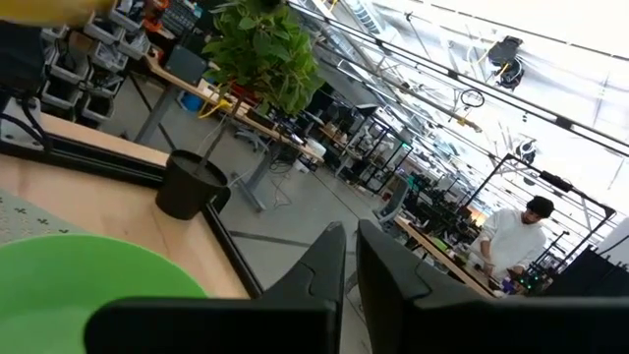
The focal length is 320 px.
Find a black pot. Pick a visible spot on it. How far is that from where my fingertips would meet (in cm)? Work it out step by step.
Where the fingertips would meet: pixel (346, 232), depth ~ 10.9 cm
Black pot: pixel (192, 187), depth ~ 56.8 cm
Forward = object depth - fingertip depth = 56.8 - 10.9 = 45.9 cm
Right of the fingertips ~ -23.3 cm
Down from the fingertips ~ -0.3 cm
Total distance = sqrt(forward**2 + right**2 + down**2) = sqrt(45.9**2 + (-23.3)**2 + (-0.3)**2) = 51.5 cm
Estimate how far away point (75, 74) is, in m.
1.714
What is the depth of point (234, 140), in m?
4.518
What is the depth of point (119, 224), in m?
0.489
